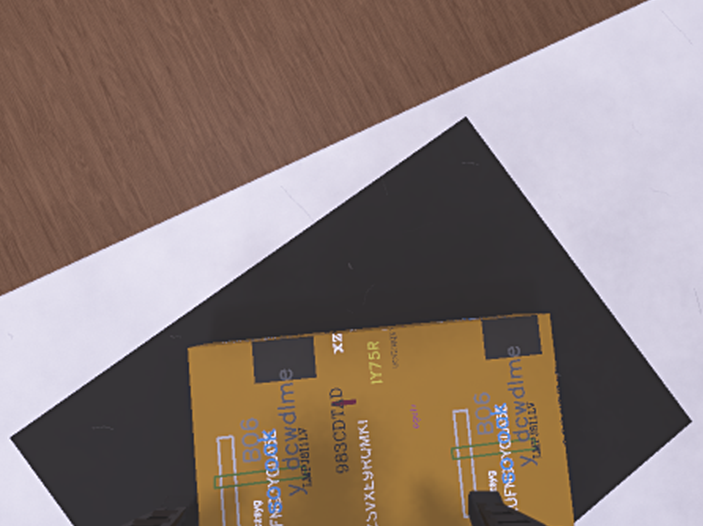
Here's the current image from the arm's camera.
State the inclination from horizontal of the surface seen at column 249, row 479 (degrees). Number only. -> 0
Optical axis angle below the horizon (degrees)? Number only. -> 82
